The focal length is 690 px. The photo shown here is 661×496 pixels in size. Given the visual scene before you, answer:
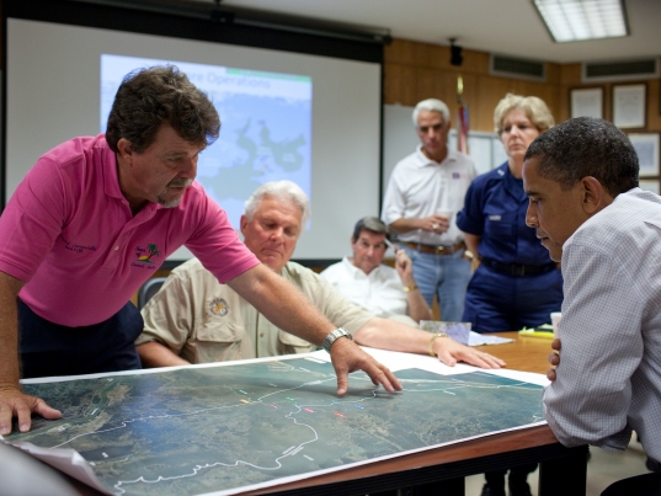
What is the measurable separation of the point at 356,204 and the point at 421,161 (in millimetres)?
1237

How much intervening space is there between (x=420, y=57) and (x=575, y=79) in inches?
71.3

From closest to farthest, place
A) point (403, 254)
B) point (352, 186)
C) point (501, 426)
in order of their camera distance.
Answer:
point (501, 426)
point (403, 254)
point (352, 186)

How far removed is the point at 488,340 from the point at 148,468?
1598 millimetres

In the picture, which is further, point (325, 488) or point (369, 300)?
point (369, 300)

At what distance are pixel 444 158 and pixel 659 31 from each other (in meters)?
2.59

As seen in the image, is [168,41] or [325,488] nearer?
[325,488]

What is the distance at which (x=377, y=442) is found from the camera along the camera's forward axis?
1192mm

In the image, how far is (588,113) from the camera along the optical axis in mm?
6722

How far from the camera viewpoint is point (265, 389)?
1561 mm

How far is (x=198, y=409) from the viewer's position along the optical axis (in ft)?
4.52

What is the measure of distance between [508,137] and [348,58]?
274 cm

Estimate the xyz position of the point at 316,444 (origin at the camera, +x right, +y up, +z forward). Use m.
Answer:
(-0.02, -0.33, 1.17)

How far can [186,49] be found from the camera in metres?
4.79

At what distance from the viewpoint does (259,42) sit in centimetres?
507

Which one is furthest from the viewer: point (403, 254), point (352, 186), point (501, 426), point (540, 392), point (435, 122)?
point (352, 186)

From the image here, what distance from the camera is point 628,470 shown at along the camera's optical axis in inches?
133

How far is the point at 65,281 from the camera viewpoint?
5.52 ft

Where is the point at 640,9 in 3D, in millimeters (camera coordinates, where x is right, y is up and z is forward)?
(2240, 1724, 4987)

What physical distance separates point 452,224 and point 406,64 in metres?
2.07

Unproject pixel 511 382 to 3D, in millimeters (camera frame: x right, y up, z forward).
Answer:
(443, -329, 1690)

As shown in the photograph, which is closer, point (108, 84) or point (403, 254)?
point (403, 254)

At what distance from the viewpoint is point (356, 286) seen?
3354 millimetres
